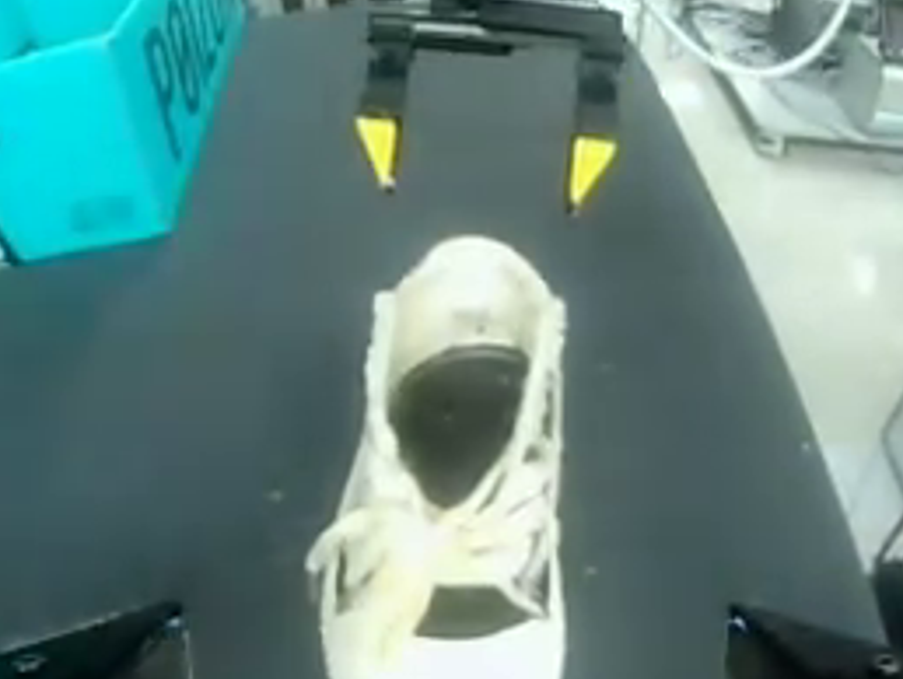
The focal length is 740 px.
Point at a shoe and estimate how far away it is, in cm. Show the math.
Position in the image: (449, 512)
Endpoints: (337, 511), (558, 511)
Apparent size = 558 - 337 = 221 px
Actual size ≈ 8.0 cm
Depth = focal length * actual size / apparent size = 740 * 8.0 / 221 = 26.8 cm
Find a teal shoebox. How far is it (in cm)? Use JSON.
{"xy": [29, 110], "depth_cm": 39.0}
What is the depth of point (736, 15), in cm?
230.7
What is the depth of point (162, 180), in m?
0.47
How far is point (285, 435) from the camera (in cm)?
37.8
